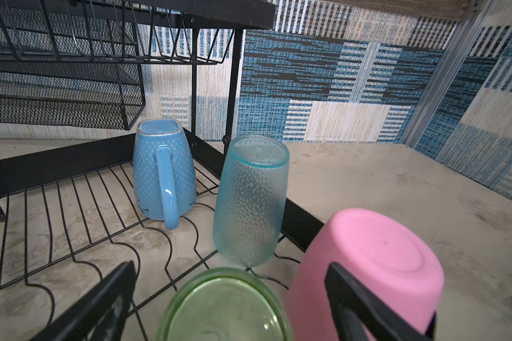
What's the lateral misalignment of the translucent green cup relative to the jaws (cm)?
0.2 centimetres left

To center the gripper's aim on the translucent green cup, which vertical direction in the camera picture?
down

